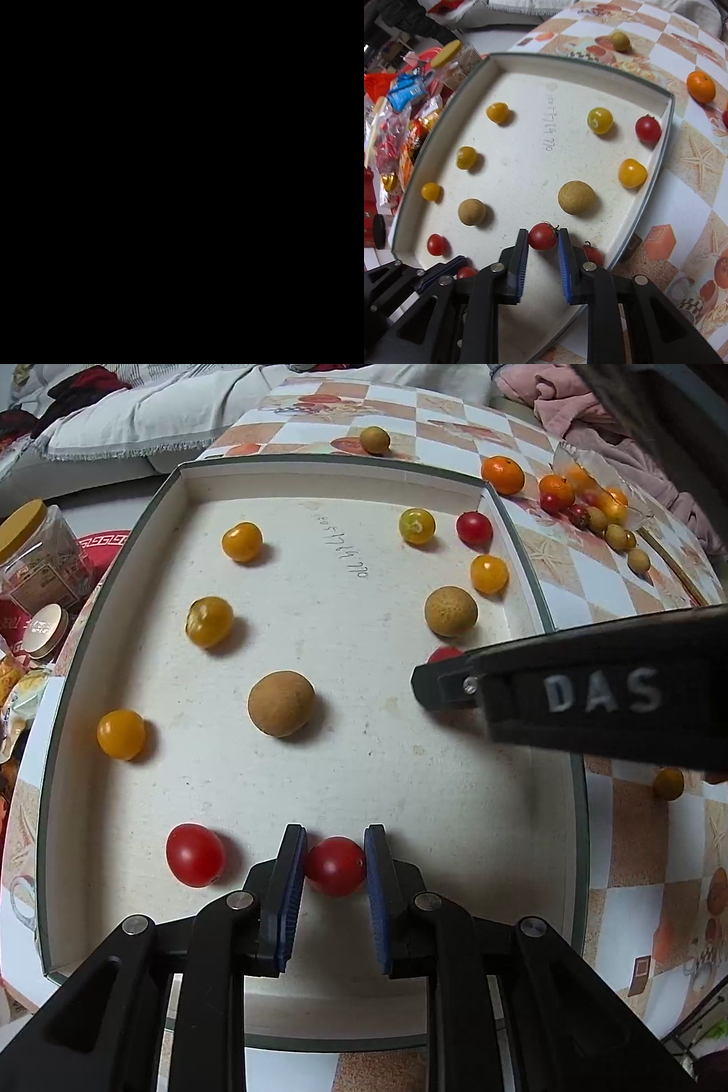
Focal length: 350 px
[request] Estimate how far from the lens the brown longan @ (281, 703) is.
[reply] about 12.1 cm
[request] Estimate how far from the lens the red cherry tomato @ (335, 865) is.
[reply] about 10.7 cm
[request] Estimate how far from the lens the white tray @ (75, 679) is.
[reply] about 10.4 cm
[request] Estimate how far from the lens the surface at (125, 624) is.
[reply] about 13.4 cm
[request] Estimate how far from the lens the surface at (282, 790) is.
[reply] about 13.1 cm
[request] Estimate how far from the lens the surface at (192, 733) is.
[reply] about 13.2 cm
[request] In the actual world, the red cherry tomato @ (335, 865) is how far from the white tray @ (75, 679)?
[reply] about 12.7 cm
